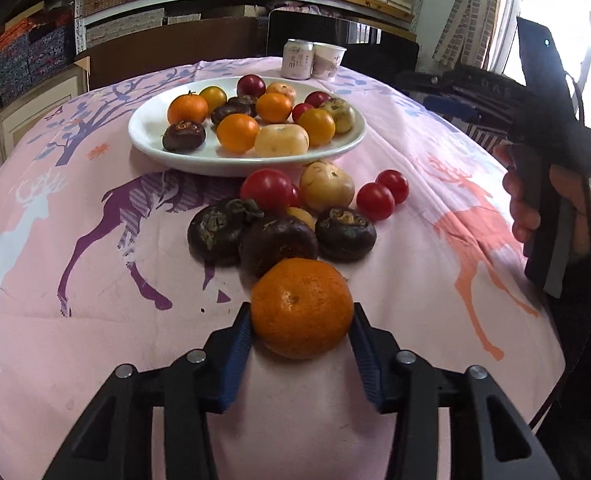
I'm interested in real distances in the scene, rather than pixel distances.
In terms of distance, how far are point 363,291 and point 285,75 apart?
1.630 feet

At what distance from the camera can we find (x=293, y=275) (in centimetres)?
10.5

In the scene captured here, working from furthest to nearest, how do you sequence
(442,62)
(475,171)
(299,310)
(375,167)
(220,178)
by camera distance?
(442,62) > (475,171) > (375,167) > (220,178) > (299,310)

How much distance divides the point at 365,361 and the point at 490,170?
15.45 inches

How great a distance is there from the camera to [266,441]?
0.277ft

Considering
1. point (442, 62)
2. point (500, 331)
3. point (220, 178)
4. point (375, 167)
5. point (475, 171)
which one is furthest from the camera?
point (442, 62)

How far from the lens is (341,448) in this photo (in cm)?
8.3

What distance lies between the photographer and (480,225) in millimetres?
203

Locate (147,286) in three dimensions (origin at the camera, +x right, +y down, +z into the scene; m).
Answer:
(-0.090, 0.027, 0.131)

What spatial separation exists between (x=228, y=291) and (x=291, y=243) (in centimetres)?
4.9

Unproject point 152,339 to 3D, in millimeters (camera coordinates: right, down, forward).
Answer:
(-77, 52, 110)

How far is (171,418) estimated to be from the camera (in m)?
0.05

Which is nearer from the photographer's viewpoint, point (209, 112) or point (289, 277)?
point (289, 277)

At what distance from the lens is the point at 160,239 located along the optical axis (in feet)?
0.50

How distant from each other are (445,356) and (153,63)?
134.6cm

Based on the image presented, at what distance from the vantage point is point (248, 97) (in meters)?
0.26

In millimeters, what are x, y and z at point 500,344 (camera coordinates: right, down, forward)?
(140, 70, 117)

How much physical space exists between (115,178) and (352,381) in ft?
0.83

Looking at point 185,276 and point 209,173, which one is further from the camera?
point 209,173

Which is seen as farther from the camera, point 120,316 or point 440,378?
point 120,316

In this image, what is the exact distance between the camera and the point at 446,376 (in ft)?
0.22

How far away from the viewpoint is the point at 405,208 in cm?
20.2

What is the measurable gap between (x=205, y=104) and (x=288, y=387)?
0.27 metres
